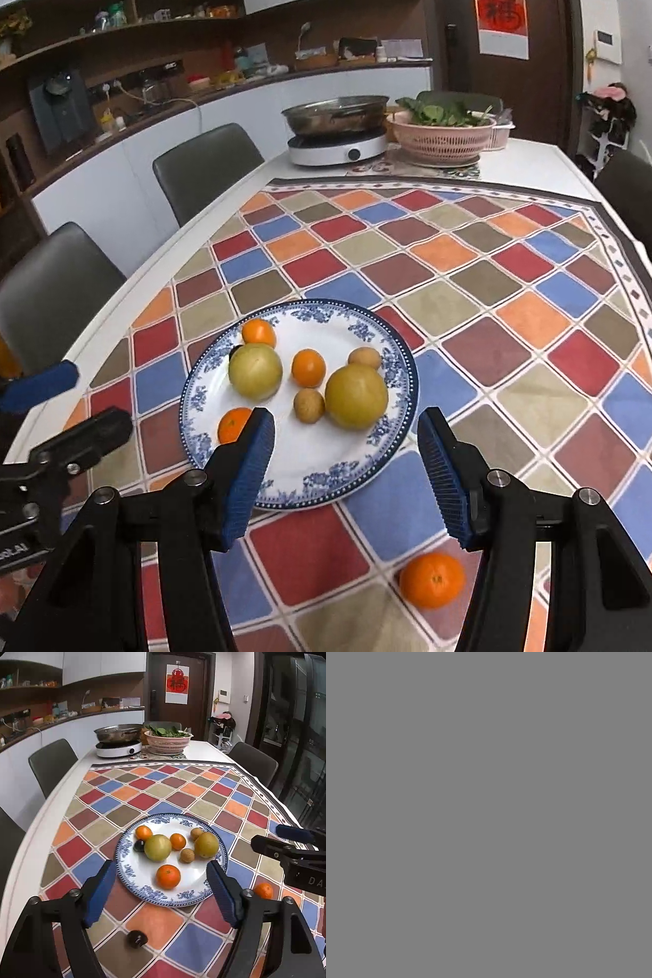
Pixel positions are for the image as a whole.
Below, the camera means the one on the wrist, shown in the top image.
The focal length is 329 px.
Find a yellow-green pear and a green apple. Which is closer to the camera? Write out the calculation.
Yellow-green pear: pixel (355, 398), depth ≈ 23.2 cm
Green apple: pixel (255, 371), depth ≈ 26.3 cm
Comparison: 23.2 < 26.3
Answer: yellow-green pear
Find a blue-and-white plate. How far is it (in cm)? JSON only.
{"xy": [341, 482], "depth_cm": 21.6}
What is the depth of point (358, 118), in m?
0.610
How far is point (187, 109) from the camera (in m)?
1.017
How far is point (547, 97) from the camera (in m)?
1.468
